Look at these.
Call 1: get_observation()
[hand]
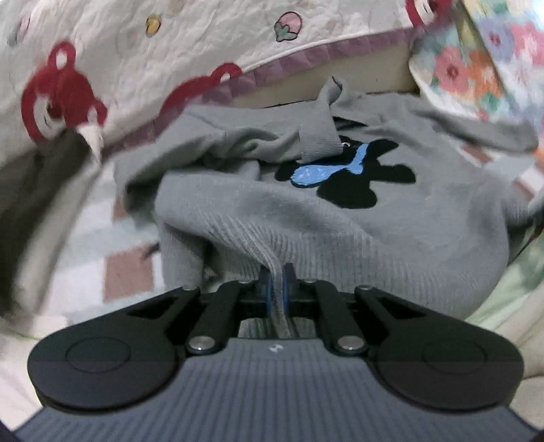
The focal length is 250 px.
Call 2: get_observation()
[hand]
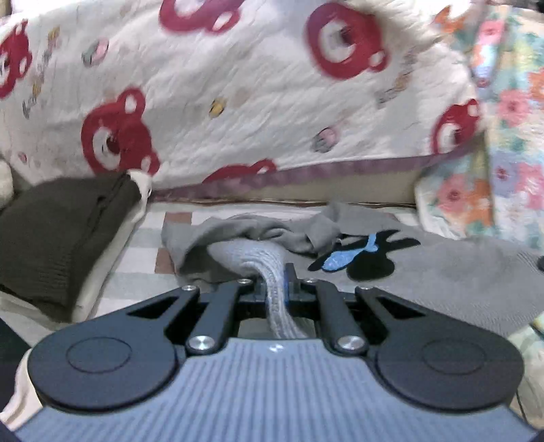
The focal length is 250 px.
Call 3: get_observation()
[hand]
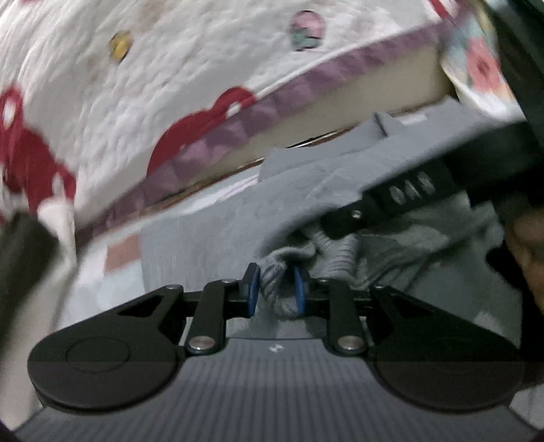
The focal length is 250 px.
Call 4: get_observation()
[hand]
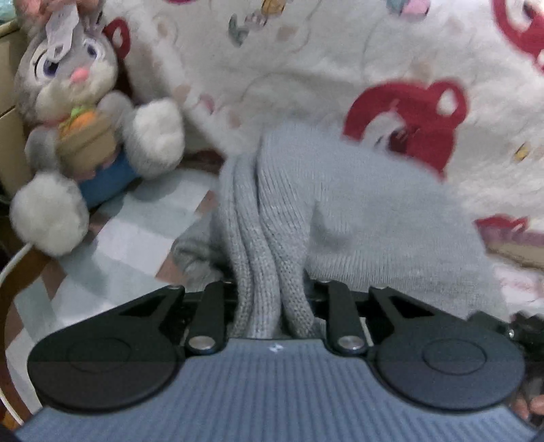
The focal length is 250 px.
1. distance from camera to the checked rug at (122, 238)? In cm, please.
34.6
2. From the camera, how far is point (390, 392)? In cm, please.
4.2
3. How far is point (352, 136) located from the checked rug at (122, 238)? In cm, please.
40.9
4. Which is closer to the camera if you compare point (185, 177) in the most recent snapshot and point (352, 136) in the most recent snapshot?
point (352, 136) in the most recent snapshot
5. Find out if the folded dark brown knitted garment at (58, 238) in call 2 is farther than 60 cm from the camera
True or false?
False
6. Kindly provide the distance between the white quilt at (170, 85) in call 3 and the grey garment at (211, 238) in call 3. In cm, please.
22.4
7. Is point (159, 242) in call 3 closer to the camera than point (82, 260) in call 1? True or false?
True
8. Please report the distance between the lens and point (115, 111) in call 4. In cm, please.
30.9
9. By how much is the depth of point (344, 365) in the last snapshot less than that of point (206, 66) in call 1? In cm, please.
39.0
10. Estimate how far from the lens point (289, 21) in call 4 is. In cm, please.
30.8
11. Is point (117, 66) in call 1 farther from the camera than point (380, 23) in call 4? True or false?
True
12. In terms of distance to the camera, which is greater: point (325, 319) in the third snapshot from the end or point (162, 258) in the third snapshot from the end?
point (162, 258) in the third snapshot from the end
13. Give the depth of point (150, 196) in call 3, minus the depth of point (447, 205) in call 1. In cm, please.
8.8
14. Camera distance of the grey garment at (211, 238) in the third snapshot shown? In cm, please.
21.8
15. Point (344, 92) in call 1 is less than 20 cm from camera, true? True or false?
False
